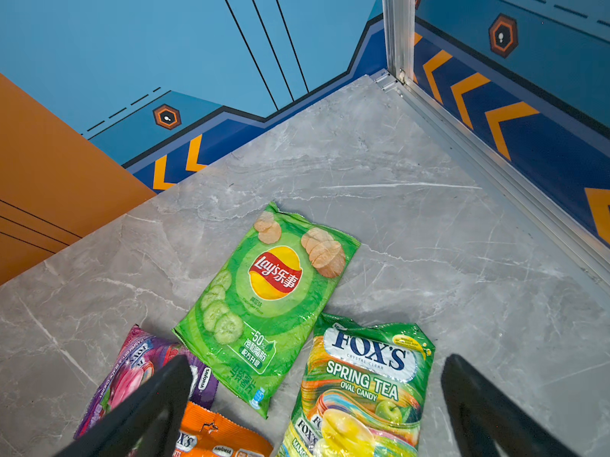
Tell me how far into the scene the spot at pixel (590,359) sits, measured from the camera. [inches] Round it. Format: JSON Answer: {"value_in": 9}
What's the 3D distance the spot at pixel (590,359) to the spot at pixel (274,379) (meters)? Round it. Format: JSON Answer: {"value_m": 0.31}
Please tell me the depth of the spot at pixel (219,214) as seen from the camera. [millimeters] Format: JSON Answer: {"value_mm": 478}
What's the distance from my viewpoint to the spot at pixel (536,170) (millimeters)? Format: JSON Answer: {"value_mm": 346}
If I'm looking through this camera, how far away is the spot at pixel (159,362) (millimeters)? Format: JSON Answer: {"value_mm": 351}
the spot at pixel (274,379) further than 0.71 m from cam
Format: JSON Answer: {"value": false}
